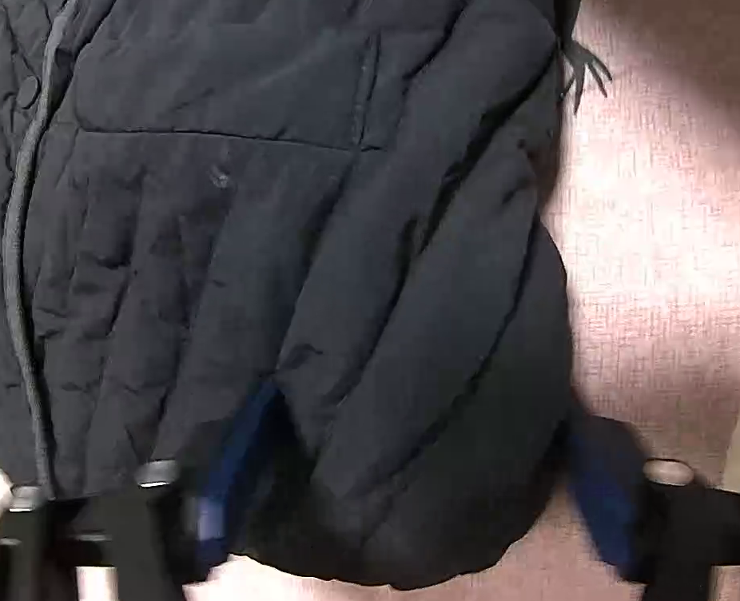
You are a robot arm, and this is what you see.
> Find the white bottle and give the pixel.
This photo doesn't show any white bottle.
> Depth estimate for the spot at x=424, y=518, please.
9.9 centimeters
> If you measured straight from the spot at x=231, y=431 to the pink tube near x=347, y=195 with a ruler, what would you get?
This image doesn't seem to have a pink tube in it.
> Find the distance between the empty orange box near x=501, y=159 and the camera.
I can't find the empty orange box in this picture.
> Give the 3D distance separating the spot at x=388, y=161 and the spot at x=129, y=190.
7.4 centimeters
